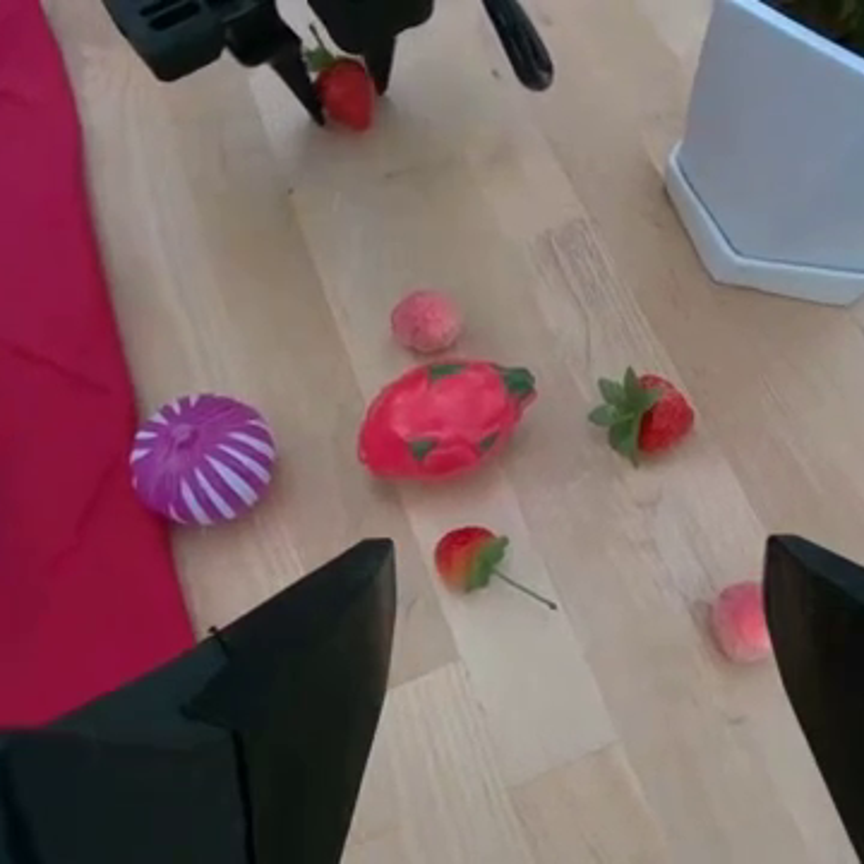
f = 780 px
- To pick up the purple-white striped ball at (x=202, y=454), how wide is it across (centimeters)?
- Around 5.2 cm, I'd say.
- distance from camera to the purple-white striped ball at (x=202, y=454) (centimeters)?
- Close to 29.9 cm.
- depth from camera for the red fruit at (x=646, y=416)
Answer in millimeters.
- I'd say 328 mm.
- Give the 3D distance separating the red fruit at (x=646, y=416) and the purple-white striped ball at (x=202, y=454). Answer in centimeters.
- That's roughly 17.9 cm.
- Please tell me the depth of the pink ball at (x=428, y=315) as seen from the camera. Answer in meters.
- I'd estimate 0.350 m.
